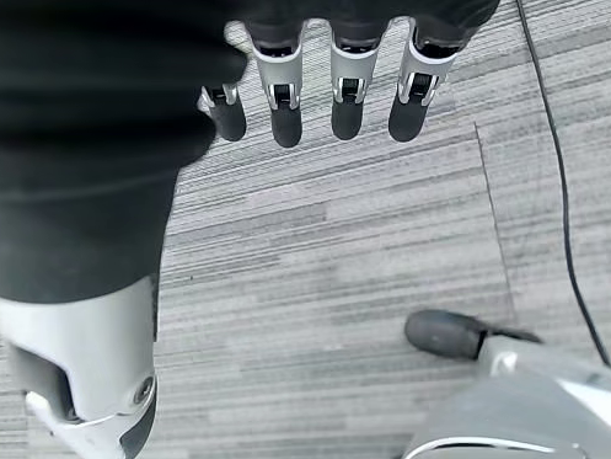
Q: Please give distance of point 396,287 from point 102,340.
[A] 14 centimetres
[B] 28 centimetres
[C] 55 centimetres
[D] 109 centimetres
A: [C]
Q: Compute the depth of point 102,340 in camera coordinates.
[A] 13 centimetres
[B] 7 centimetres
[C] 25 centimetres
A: [B]
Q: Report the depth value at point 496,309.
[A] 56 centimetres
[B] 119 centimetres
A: [A]
